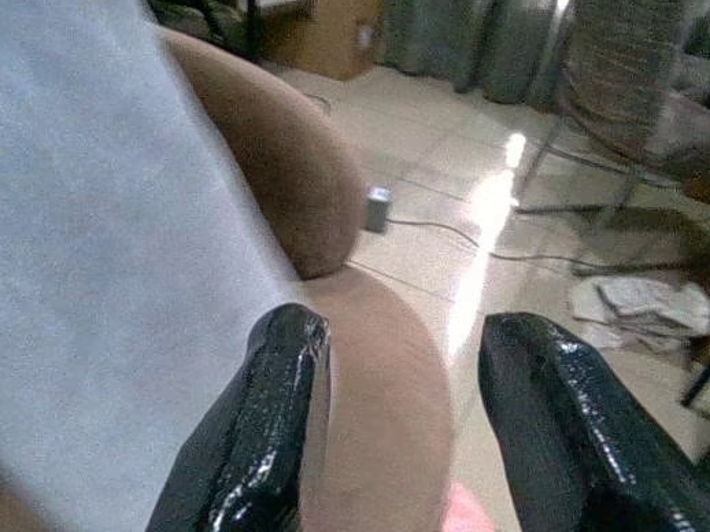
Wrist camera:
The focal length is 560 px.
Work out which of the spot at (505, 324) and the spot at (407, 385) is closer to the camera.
The spot at (505, 324)
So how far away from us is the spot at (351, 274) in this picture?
~80.1 cm
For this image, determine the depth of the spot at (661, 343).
~121.7 cm
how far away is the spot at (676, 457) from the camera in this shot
~6.1 cm
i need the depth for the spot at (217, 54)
~70.0 cm
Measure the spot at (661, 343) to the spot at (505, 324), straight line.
~130.9 cm
